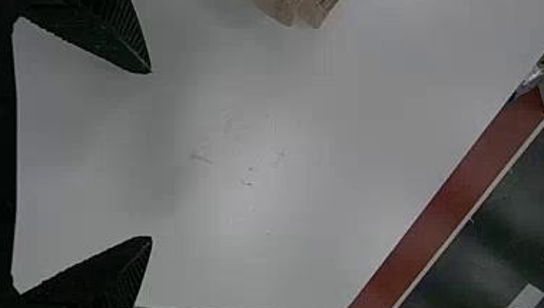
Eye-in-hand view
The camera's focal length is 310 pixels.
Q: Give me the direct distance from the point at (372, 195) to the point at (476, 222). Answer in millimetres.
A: 3031 mm
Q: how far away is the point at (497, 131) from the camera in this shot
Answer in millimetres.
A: 2195 mm
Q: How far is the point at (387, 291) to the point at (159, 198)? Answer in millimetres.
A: 2762 mm
